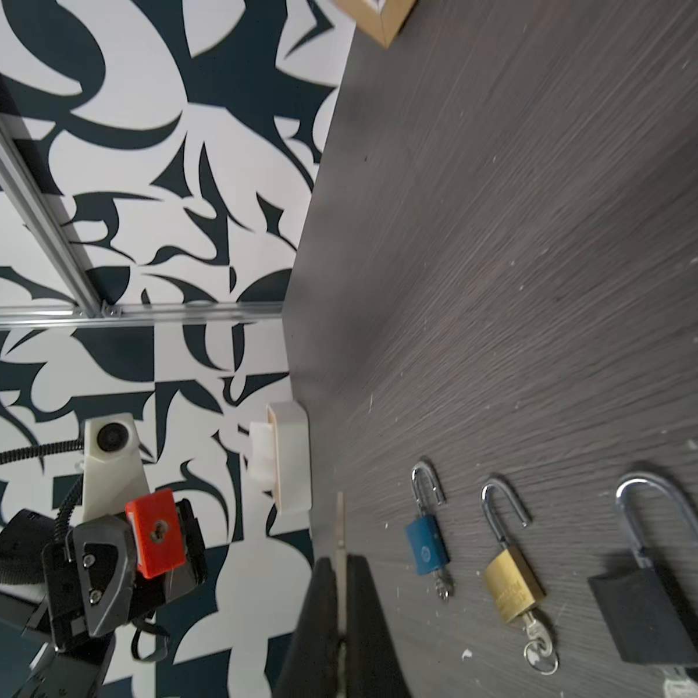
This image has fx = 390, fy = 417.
Starting from the current fingertip position, how should the arm move in the gripper frame to reach the black padlock near (658, 633)? Use centimeters.
Answer: 11.6 right; 6.0 down; 2.1 forward
The blue padlock near (426, 541) sits on which side of the fingers, left or right?
Answer: right
